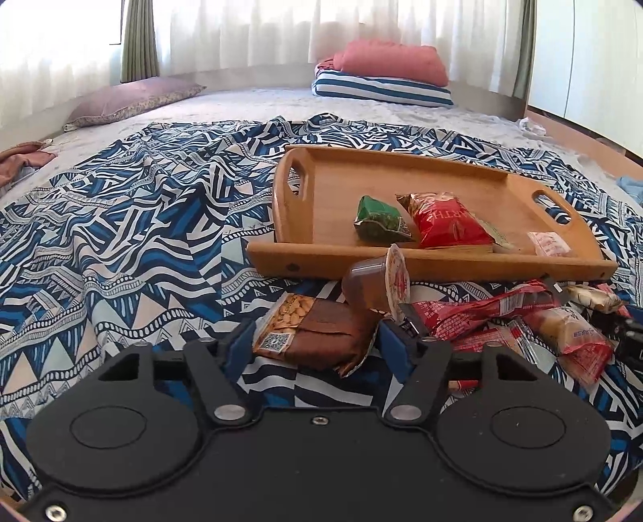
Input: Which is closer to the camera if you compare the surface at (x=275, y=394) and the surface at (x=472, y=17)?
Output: surface at (x=275, y=394)
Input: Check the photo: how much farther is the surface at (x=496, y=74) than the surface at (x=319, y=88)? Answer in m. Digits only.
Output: 0.180
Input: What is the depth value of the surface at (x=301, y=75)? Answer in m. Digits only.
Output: 1.457
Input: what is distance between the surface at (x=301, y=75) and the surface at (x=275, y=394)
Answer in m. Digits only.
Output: 1.695
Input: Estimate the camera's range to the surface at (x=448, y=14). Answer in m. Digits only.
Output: 1.192
